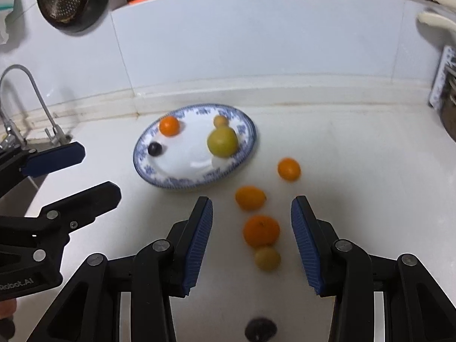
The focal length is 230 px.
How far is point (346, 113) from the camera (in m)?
0.44
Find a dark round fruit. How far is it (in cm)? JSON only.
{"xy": [259, 330], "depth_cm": 15.6}
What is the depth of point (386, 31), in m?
0.37
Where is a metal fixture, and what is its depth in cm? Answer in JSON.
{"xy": [58, 138], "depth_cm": 42.4}
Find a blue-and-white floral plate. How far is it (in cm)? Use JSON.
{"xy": [184, 163], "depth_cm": 36.0}
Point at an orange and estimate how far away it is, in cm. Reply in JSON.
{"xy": [262, 229], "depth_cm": 23.5}
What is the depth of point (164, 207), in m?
0.30
